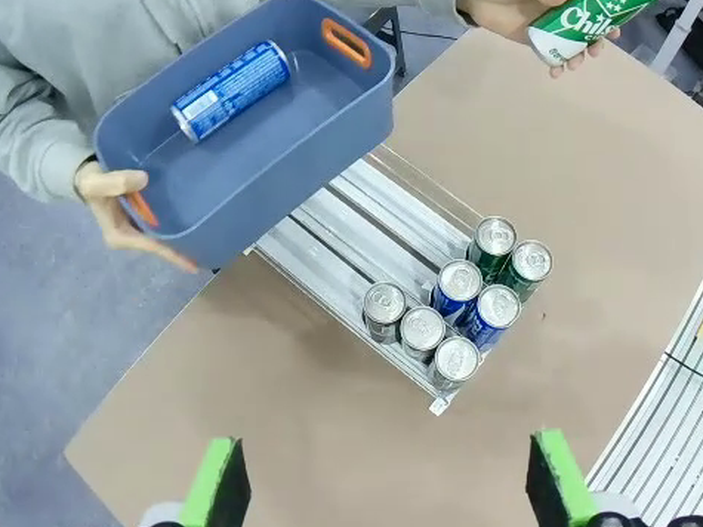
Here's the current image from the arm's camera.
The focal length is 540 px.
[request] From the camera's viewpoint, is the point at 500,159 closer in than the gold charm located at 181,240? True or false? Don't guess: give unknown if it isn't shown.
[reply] unknown
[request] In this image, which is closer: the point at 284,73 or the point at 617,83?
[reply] the point at 284,73
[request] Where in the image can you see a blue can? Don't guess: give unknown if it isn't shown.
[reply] 231,92
